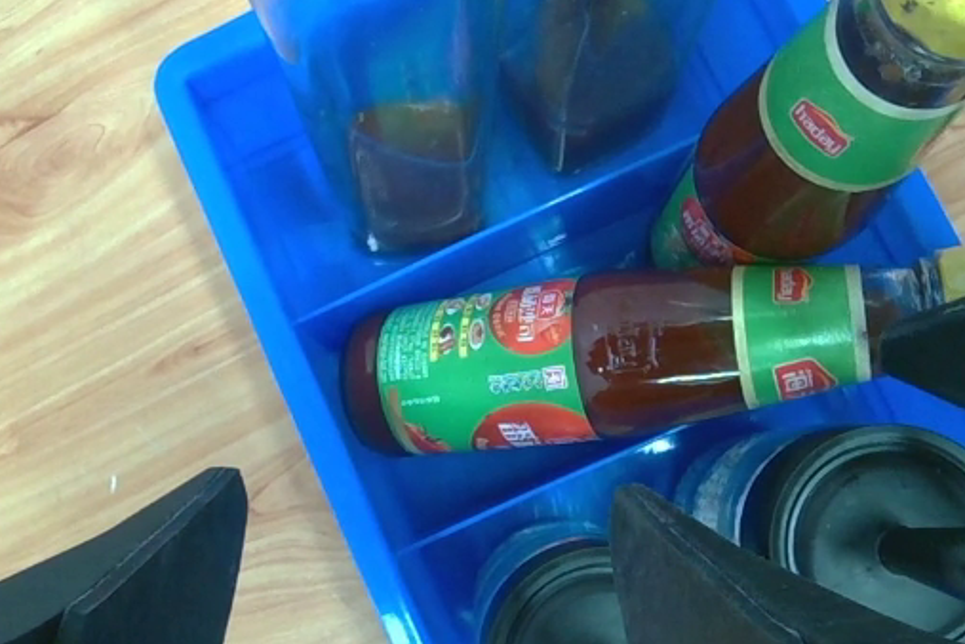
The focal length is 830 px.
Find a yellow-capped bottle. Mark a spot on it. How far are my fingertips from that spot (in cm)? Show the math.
Where the fingertips would meet: at (423, 496), depth ≈ 14.9 cm
Yellow-capped bottle: at (819, 136), depth ≈ 17.7 cm
Ahead = object depth − fingertip depth = 17.7 − 14.9 = 2.8 cm
Right of the fingertips ≈ 8.6 cm
Down from the fingertips ≈ -7.4 cm
Distance = √(ahead² + right² + down²) = √(2.8² + 8.6² + (-7.4)²) = 11.7 cm
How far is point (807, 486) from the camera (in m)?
0.201
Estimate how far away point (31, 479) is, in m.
0.336
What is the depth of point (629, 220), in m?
0.316
